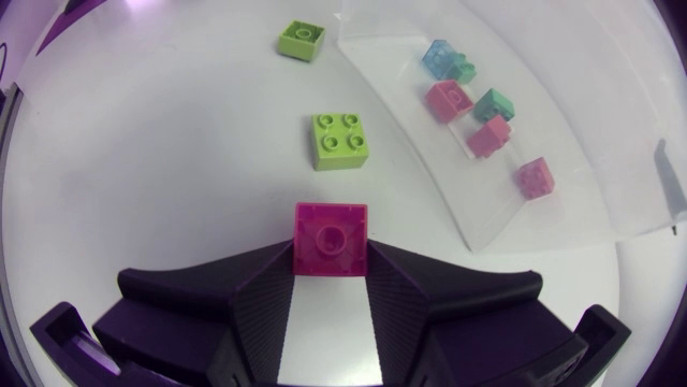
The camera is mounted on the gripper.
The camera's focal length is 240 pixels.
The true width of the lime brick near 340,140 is 0.031 meters.
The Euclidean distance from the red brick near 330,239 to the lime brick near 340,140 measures 0.065 meters.
